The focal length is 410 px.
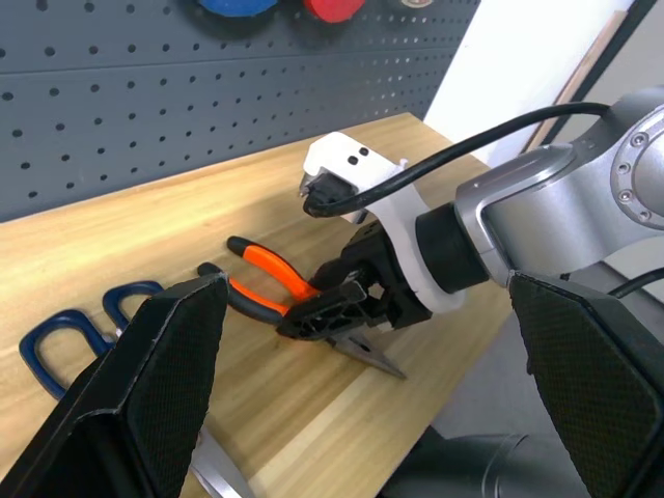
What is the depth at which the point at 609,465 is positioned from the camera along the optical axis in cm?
6.7

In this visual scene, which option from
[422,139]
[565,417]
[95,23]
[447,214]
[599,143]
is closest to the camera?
[565,417]

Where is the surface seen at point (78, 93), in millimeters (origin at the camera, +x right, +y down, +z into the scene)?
(-181, -112, 287)

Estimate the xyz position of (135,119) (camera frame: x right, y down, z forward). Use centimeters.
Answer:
(-16.2, -10.9, 33.4)

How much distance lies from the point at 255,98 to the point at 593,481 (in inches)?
16.27

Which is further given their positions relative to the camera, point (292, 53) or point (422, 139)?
point (422, 139)

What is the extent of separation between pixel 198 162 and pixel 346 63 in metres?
0.209

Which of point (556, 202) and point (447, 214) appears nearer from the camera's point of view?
point (556, 202)

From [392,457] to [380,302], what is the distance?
3.96 inches

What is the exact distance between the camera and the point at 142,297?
0.931 ft

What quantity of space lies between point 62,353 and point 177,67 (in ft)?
0.757

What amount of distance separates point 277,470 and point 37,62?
0.291m

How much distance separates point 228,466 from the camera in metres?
0.220

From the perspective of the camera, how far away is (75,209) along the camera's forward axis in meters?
0.312

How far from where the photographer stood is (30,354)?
22.8 cm

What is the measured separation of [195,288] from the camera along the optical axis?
0.086 m

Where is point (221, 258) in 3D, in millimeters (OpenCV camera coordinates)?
(-88, 6, 324)

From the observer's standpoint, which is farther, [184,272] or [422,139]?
[422,139]

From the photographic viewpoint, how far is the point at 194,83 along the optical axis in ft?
1.147

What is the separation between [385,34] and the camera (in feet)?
1.612

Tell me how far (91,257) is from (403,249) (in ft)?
0.727

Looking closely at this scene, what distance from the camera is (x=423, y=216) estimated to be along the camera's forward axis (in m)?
0.218

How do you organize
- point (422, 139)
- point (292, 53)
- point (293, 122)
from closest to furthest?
point (292, 53) < point (293, 122) < point (422, 139)
